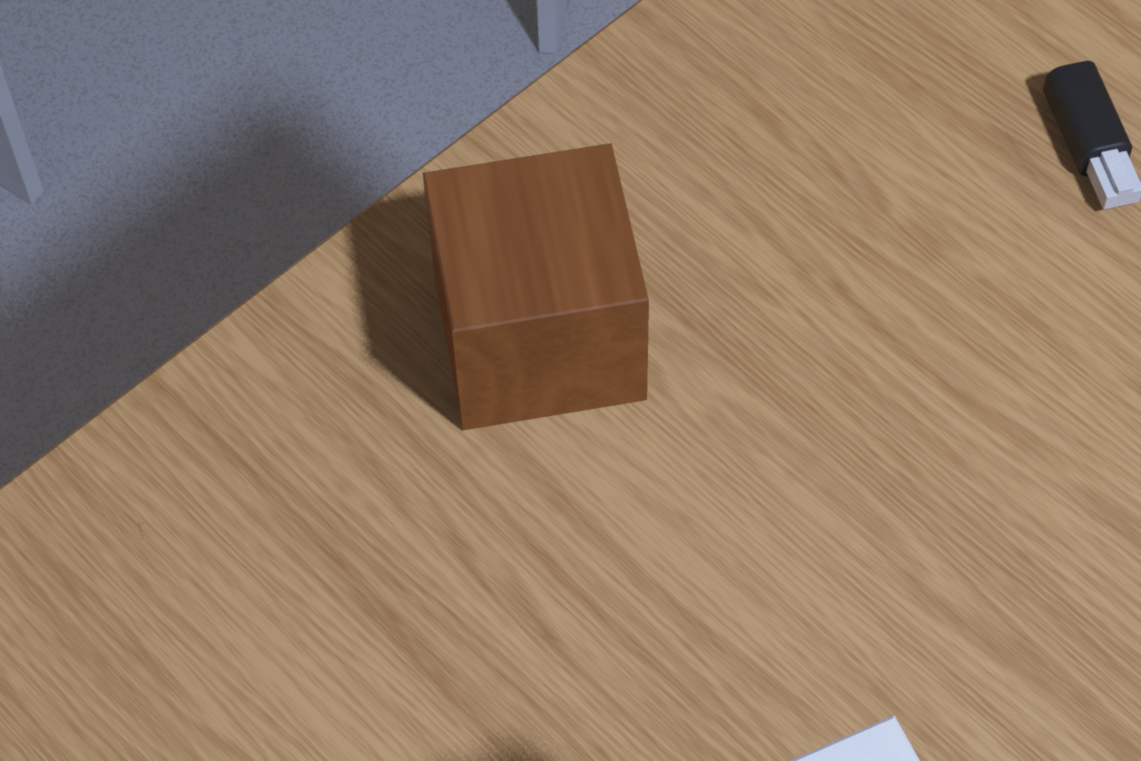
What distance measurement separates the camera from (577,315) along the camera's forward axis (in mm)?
674

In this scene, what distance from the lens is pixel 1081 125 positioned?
0.751 meters

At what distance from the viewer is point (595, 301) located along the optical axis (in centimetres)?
67.3

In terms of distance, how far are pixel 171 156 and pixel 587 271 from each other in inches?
49.75

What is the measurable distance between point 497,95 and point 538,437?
1230 millimetres

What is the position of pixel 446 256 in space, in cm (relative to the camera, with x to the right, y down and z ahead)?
(-3.4, -3.4, 68.2)

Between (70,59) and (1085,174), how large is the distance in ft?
4.347

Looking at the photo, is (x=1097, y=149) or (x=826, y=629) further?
(x=1097, y=149)

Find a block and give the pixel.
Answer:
(538, 285)

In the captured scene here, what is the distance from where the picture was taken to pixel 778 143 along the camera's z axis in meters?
0.767

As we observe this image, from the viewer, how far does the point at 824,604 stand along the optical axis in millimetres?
685

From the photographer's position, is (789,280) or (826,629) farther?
(789,280)

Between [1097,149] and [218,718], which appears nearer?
[218,718]

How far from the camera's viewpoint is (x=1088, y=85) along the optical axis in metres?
0.758

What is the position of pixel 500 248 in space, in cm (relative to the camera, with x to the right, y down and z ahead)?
(-1.9, -3.7, 68.3)

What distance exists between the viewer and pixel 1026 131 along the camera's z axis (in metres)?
0.768

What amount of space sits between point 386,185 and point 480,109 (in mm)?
101

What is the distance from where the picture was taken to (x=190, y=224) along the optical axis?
6.108ft
